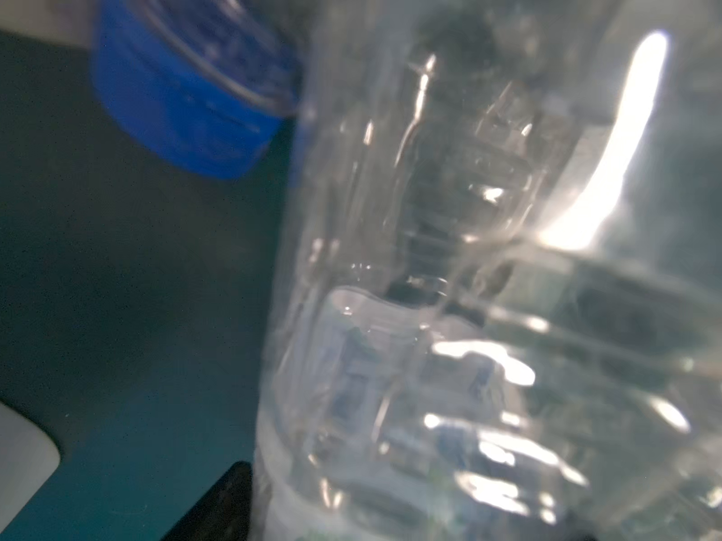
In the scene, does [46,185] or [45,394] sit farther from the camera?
[45,394]

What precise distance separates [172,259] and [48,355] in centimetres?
8.4

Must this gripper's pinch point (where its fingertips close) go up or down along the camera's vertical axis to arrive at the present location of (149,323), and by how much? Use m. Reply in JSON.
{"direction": "up", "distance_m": 0.038}

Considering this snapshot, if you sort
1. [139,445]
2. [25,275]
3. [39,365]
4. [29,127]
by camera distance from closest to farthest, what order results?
[29,127] < [25,275] < [39,365] < [139,445]

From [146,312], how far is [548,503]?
19.4cm

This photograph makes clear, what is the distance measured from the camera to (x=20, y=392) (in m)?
0.144

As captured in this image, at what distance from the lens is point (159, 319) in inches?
4.55

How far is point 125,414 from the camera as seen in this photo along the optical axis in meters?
0.145

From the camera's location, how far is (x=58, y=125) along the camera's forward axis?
8.6 cm

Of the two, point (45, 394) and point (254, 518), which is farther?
point (45, 394)

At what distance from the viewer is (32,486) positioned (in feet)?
0.428

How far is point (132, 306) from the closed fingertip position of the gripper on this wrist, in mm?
100

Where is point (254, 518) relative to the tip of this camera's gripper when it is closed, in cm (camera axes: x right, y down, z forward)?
(-3.5, 1.5, 0.0)

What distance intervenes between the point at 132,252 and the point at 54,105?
0.040 meters

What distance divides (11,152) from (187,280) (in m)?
0.054

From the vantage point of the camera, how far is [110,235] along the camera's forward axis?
10.1 centimetres

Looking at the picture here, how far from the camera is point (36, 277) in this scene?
11.2cm

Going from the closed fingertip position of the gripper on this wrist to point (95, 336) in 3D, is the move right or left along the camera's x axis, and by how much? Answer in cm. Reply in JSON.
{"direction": "left", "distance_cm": 10.8}

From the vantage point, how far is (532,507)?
66 mm

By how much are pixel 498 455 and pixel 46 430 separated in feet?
0.778

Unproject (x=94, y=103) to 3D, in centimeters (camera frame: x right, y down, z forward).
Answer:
(-6.8, -4.0, 8.2)

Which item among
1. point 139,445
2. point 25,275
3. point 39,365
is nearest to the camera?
point 25,275

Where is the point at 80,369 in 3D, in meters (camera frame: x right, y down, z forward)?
(-0.122, 0.040, 0.133)

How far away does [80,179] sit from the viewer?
0.305 feet

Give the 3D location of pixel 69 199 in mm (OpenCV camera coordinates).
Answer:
(-88, -20, 96)

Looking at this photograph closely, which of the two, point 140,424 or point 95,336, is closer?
point 95,336
